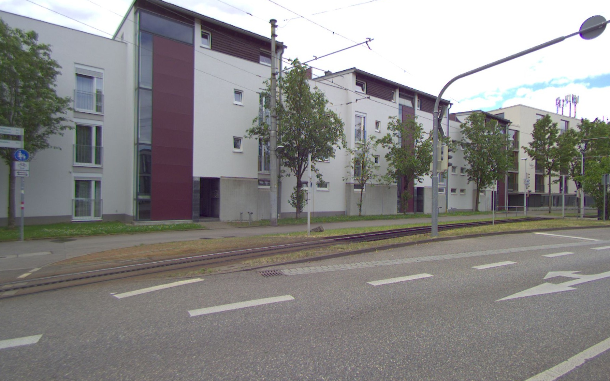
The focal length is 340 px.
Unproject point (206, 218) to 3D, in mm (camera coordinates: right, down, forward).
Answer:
(-5553, 1506, 19061)

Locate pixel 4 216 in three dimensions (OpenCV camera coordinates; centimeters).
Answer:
(-1397, 117, 1601)

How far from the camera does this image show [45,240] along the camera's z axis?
40.4 feet

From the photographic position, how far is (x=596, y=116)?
119ft

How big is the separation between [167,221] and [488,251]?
593 inches

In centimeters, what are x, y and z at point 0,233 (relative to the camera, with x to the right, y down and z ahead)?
(-1152, 155, 1303)

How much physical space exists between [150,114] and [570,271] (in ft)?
58.6

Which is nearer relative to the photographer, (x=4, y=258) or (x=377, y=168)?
(x=4, y=258)

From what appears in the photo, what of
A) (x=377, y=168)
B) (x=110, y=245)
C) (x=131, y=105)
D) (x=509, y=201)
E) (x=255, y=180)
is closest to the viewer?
(x=110, y=245)

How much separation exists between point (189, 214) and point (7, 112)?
30.3 ft

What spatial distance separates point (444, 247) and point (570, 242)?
4997 millimetres

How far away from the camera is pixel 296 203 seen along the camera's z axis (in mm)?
20945

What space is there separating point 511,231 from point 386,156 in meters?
13.2

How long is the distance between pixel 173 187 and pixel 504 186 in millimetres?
40767

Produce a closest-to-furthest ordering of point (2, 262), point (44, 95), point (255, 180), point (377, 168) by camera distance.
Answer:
point (2, 262) < point (44, 95) < point (255, 180) < point (377, 168)

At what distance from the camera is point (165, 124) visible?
17.8 m

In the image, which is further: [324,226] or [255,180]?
[255,180]

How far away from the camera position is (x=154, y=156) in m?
17.5

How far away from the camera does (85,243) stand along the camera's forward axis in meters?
11.6

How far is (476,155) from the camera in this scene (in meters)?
33.5

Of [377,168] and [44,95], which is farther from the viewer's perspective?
[377,168]

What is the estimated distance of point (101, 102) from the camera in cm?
1831

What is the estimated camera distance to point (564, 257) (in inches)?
324
